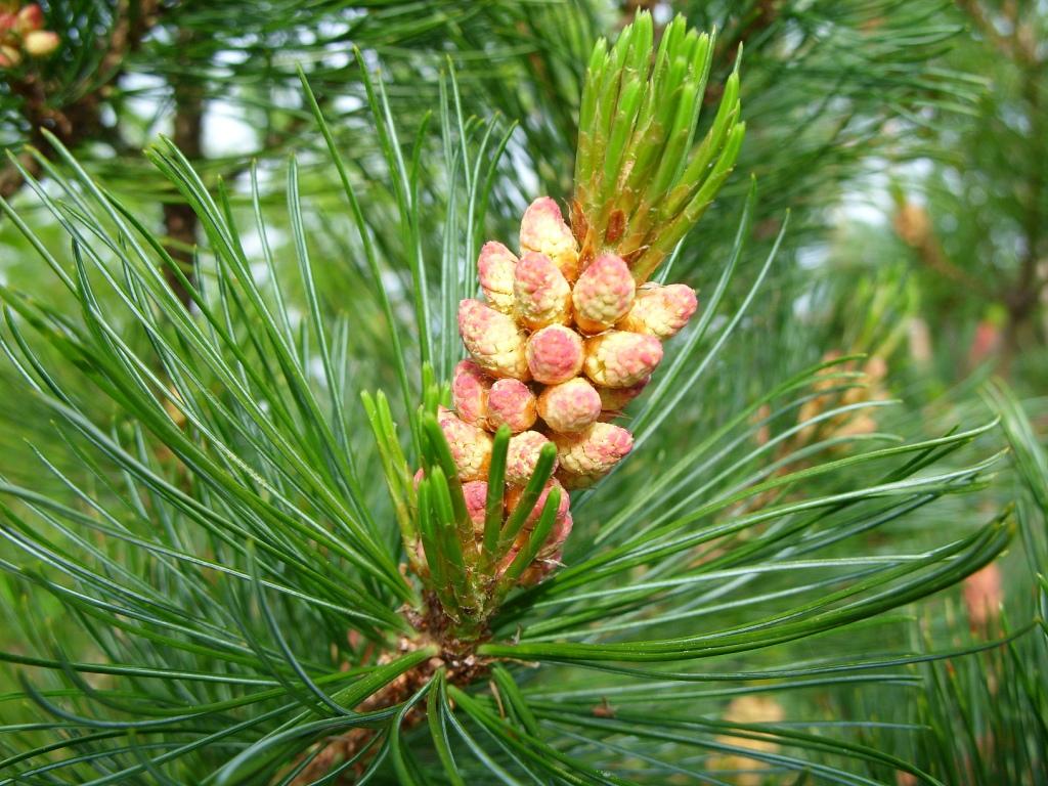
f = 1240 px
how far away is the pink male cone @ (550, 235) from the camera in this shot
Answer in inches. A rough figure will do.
Approximately 7in
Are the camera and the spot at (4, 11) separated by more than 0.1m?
Yes
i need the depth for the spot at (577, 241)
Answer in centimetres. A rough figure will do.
Approximately 19cm
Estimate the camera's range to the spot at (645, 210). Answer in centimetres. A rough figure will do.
Approximately 18cm
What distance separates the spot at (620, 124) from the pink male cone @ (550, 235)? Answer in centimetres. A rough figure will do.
Approximately 2cm
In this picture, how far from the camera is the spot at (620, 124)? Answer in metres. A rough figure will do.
Approximately 0.17m
